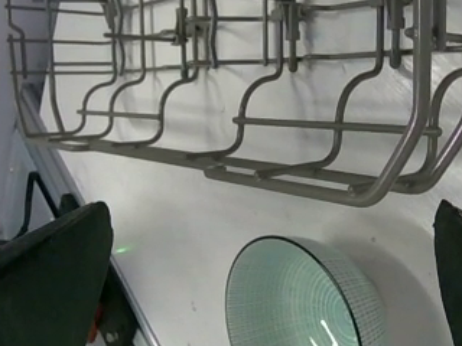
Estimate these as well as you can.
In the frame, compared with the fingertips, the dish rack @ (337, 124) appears higher.
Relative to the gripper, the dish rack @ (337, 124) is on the right.
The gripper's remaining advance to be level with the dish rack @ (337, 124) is 6in.
